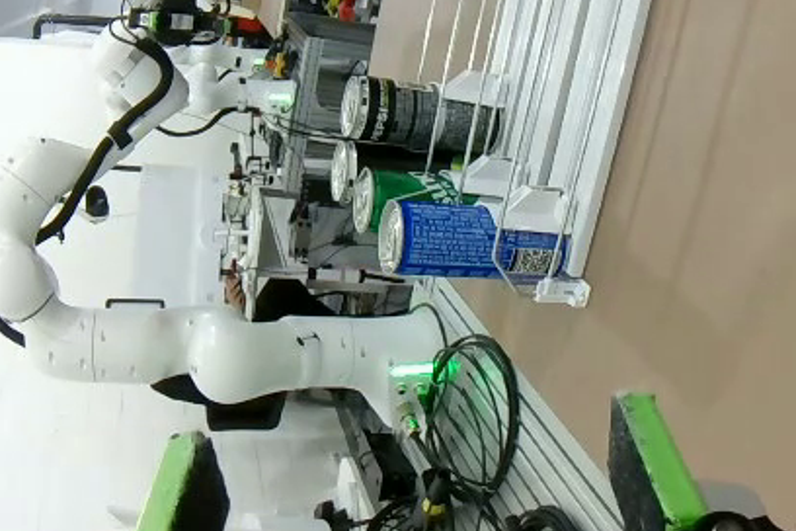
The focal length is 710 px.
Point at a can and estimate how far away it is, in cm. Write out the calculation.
Location: (428, 237)
Edges: (379, 235), (568, 246)
Span in pixels = sqrt((568 - 379)**2 + (246 - 235)**2) = 189 px
Physical span ~ 13.9 cm
Depth = focal length * physical span / span in pixels = 710 * 13.9 / 189 = 52.2 cm
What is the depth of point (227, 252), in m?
2.761
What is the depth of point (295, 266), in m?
3.160
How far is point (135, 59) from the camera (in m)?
0.958
